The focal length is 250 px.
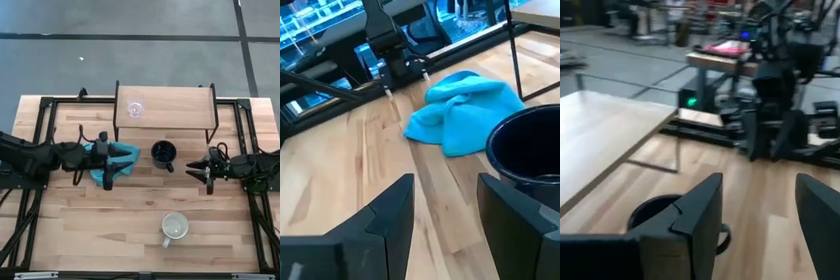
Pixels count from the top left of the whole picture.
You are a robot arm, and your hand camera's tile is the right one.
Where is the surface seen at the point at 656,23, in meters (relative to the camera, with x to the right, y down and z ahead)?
(-0.824, -2.297, 5.171)

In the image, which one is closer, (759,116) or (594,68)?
(759,116)

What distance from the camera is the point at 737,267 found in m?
0.358

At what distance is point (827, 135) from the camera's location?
0.351 m

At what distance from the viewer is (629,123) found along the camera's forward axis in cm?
41.3

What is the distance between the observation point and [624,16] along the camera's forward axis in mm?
5389

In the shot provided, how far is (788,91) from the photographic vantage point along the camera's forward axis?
39.9 cm

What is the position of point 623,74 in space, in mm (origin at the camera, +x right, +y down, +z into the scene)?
(-1021, -897, 3648)

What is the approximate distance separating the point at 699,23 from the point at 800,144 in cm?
494.6

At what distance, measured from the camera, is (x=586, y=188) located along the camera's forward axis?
0.284 m

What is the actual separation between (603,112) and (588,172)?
0.167 metres

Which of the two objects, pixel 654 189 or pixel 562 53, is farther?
pixel 562 53

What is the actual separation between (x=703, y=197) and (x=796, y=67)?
1.252 ft

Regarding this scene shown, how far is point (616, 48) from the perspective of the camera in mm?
4854

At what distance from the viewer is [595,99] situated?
1.614 ft

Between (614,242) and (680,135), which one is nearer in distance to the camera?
(614,242)

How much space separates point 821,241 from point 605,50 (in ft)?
17.215

